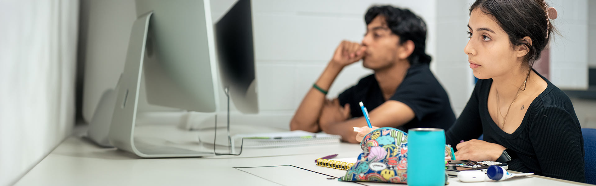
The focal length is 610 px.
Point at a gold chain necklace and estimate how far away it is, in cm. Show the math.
Location: (510, 105)
Edge pixels: (500, 129), (528, 73)
Size in pixels = √((528 - 500)² + (129 - 73)²) = 63 px
Real size ≈ 14.5 cm
Depth = focal length × real size / size in pixels = 610 × 14.5 / 63 = 140.4 cm
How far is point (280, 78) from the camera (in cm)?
268.2
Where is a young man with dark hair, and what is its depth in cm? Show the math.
Location: (381, 88)
Edge pixels: (291, 129), (425, 54)
Size in pixels = √((425 - 291)² + (129 - 54)²) = 154 px
Real size ≈ 56.3 cm
Depth = focal length × real size / size in pixels = 610 × 56.3 / 154 = 223.0 cm
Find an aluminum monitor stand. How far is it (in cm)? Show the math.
Location: (132, 98)
Edge pixels: (134, 21), (144, 156)
Size in pixels = √((144 - 134)² + (156 - 21)²) = 135 px
Real size ≈ 34.3 cm
Depth = focal length × real size / size in pixels = 610 × 34.3 / 135 = 155.0 cm
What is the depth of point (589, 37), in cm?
245.6
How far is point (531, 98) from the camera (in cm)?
136.4
